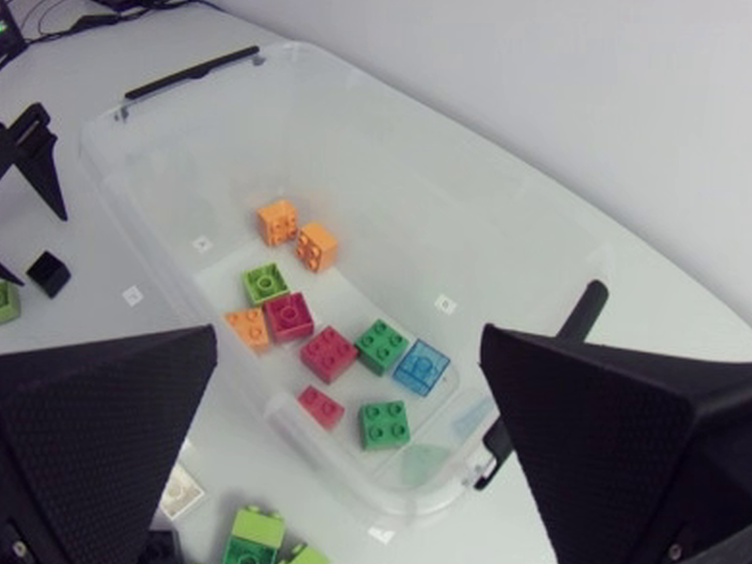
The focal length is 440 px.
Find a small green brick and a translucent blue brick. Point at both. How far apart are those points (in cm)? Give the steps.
Small green brick: at (0, 301), depth ≈ 30.3 cm
Translucent blue brick: at (420, 370), depth ≈ 31.7 cm
Difference across the image ≈ 37.9 cm
Depth difference = 31.7 − 30.3 = 1.4 cm
Distance = √(difference across the image² + depth difference²) = √(37.9² + 1.4²) = 37.9 cm
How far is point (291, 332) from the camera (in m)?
0.328
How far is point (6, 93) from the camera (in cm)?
54.5
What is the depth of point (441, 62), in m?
0.568
